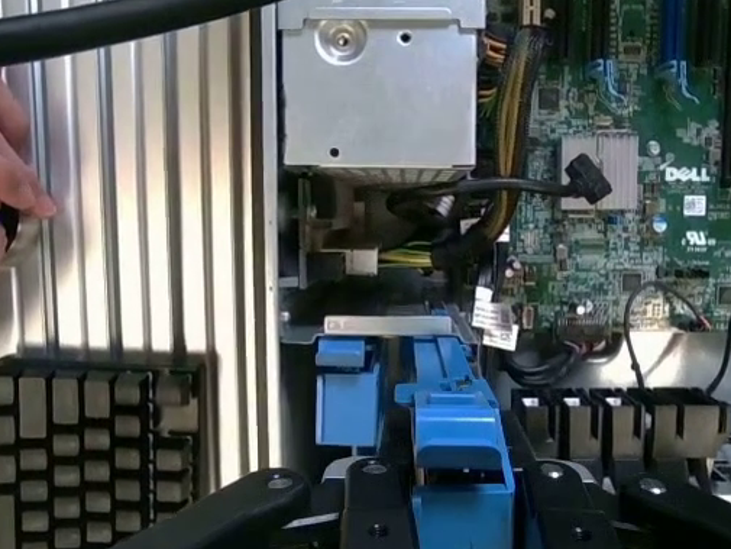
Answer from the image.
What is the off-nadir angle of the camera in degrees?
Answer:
7 degrees
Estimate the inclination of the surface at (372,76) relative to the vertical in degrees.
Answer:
88 degrees
